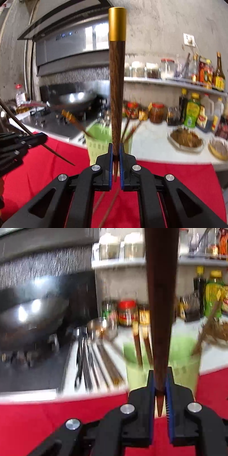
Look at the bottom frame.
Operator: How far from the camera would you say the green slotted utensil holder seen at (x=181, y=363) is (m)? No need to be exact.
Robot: Approx. 0.28m
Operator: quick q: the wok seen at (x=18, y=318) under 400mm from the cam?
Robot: No
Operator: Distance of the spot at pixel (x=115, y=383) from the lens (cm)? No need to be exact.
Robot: Approx. 44cm
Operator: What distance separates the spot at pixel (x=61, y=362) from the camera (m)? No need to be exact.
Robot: Approx. 0.54m
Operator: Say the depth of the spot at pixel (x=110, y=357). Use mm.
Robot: Approx. 559mm
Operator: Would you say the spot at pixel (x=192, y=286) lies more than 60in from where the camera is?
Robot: No
